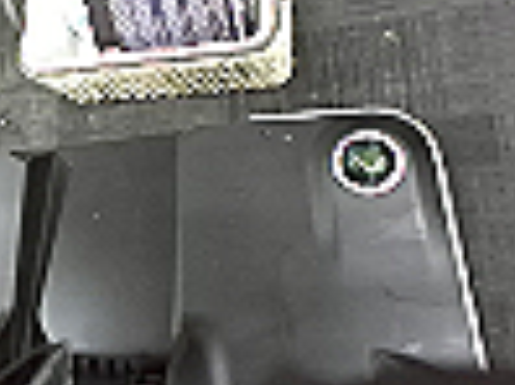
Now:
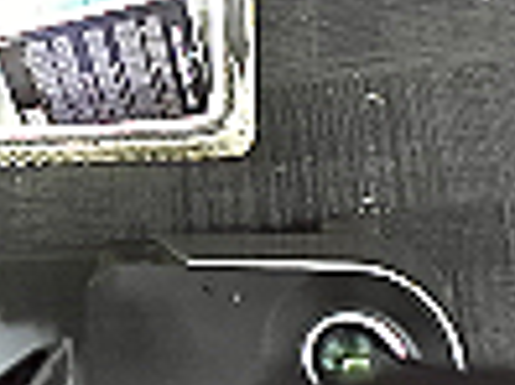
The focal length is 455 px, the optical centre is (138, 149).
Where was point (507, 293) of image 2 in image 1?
[495, 181]
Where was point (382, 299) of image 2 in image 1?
[387, 127]
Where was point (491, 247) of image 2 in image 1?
[483, 147]
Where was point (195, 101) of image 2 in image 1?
[244, 34]
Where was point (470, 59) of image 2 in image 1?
[468, 3]
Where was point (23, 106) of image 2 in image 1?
[106, 45]
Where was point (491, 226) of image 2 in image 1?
[484, 132]
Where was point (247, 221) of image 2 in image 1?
hidden
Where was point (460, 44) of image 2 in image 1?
out of view
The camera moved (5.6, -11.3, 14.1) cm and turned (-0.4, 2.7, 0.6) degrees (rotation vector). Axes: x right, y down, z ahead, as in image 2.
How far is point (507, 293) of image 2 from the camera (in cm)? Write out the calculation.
In image 1: (495, 181)
Lens distortion: small
Without the rotation = (495, 181) rotated by (0.4, -2.7, -0.6) degrees = (462, 173)
Disparity in y = 173 - 293 = -120 px
Pixels from centre = 173 - 149 = 24 px
Depth = (focal length × move down - pixels from centre × move ahead) / disparity = (455 × (-11.3) - 24 × 14.1) / (-120) = (-5141.5 - 338.4) / (-120) = -5479.9 / (-120) = 45.7 cm
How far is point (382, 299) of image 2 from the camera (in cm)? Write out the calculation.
In image 1: (387, 127)
Lens distortion: small
Without the rotation = (387, 127) rotated by (0.4, -2.7, -0.6) degrees = (360, 122)
Disparity in y = 122 - 299 = -177 px
Pixels from centre = 122 - 149 = -27 px
Depth = (focal length × move down - pixels from centre × move ahead) / disparity = (455 × (-11.3) - (-27) × 14.1) / (-177) = (-5141.5 - (-380.7)) / (-177) = -4760.8 / (-177) = 26.9 cm
